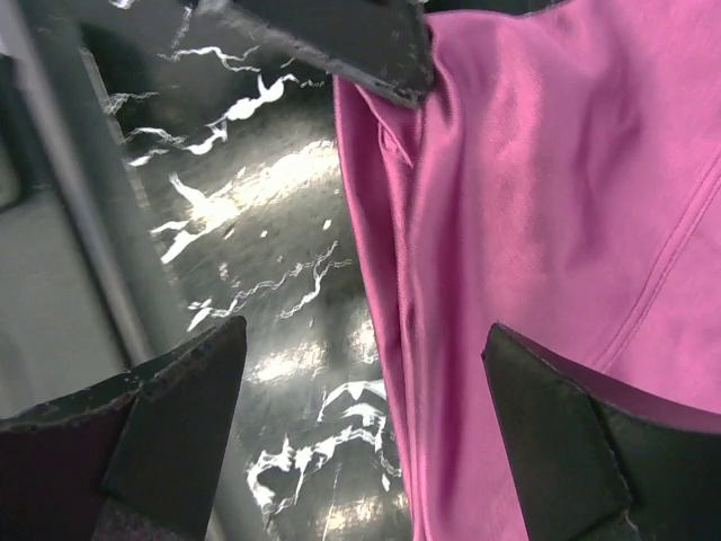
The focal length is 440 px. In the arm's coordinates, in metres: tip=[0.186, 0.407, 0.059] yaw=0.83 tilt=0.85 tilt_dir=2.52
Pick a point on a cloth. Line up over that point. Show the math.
Cloth: pixel (542, 202)
Where the gripper would land: (374, 317)
Error right in the image ≈ 0.067 m
Error up in the image ≈ 0.047 m
Image right, in the arm's axes = (cos(yaw), sin(yaw)) = (cos(0.83), sin(0.83)) = (0.675, 0.738)
Image up, in the arm's axes = (-sin(yaw), cos(yaw)) = (-0.738, 0.675)
Move = error right × image right + error up × image up = 0.067 × (0.675, 0.738) + 0.047 × (-0.738, 0.675) = (0.011, 0.081) m
Target = tip + move = (0.186, 0.407) + (0.011, 0.081) = (0.197, 0.488) m
Distance to move = √(0.011² + 0.081²) = 0.082 m
Lined up to begin with (within 0.02 m)? 0.082 ≥ 0.02, so no
